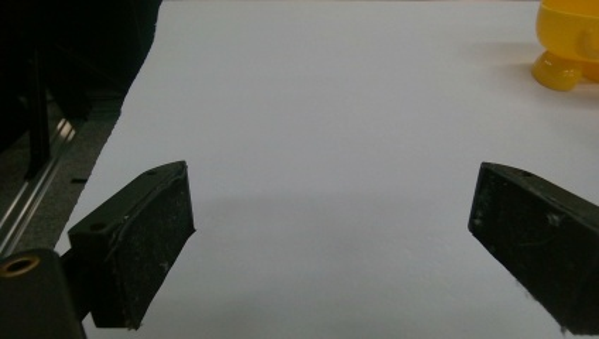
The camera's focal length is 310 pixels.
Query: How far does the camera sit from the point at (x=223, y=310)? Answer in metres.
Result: around 0.13 m
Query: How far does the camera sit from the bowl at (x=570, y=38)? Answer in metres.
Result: around 0.23 m
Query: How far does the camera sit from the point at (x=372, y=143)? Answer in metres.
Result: around 0.21 m
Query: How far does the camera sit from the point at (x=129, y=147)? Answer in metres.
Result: around 0.20 m
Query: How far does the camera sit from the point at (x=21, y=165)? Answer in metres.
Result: around 1.15 m
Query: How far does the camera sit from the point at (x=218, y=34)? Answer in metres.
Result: around 0.32 m
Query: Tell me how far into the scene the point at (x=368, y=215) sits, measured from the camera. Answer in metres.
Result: around 0.17 m
